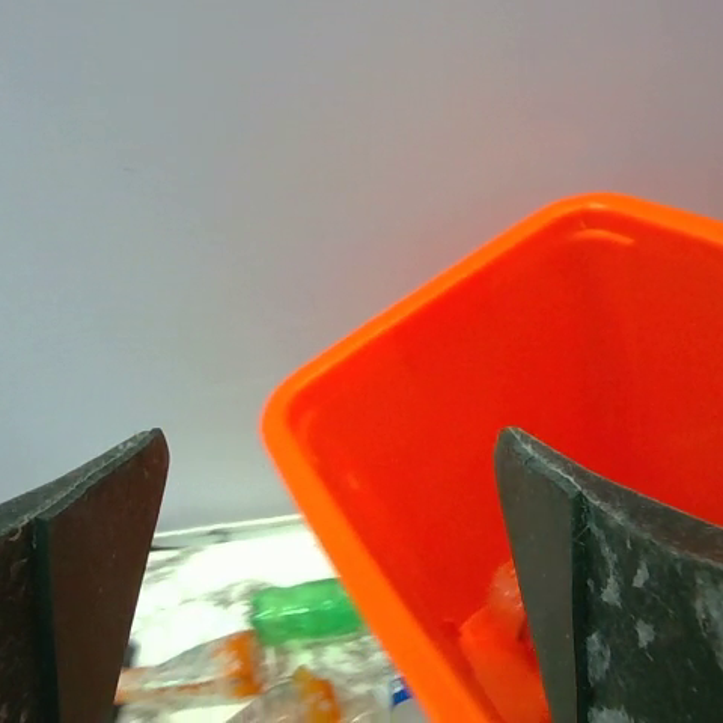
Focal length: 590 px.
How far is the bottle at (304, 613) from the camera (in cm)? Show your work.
Physical span: about 6.0 cm
Edge pixels: (300, 584), (308, 641)
Span in pixels = sqrt((308 - 300)^2 + (641 - 584)^2) = 58 px
Distance = focal length * physical span / span in pixels = 590 * 6.0 / 58 = 61.0 cm
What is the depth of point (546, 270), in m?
0.431
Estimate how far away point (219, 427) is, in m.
0.702
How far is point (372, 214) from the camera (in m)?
0.491
